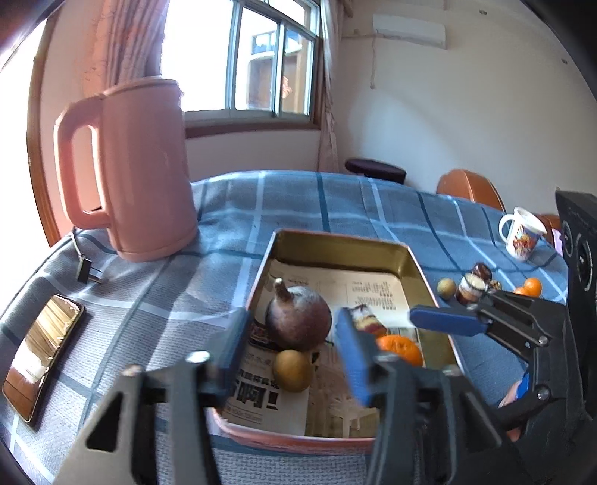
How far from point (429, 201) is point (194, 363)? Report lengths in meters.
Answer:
The actual distance between point (194, 363) and point (429, 201) is close to 0.48 m.
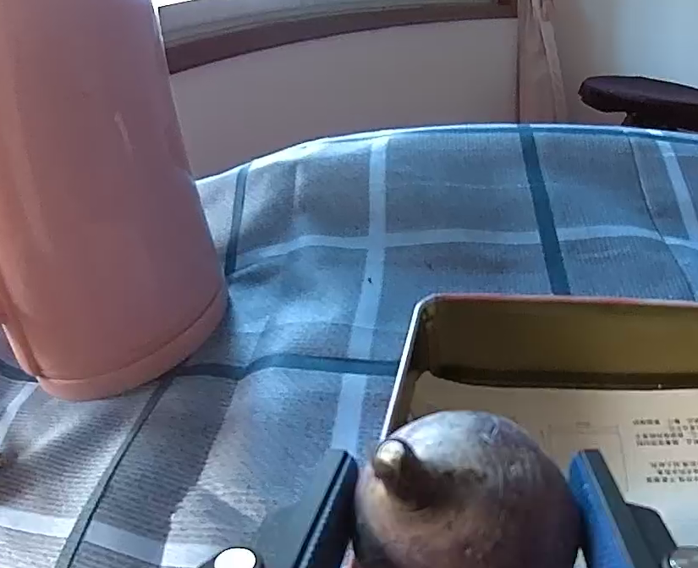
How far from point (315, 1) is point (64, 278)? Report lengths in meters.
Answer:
The actual distance between point (64, 278) and point (315, 1) is close to 1.31 m.
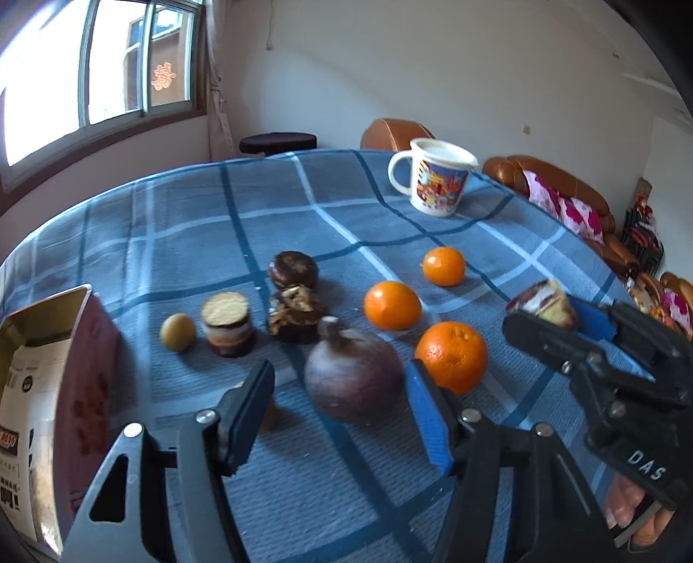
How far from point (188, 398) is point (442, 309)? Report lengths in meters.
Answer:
The actual distance between point (442, 309) and point (188, 398) is close to 0.19 m.
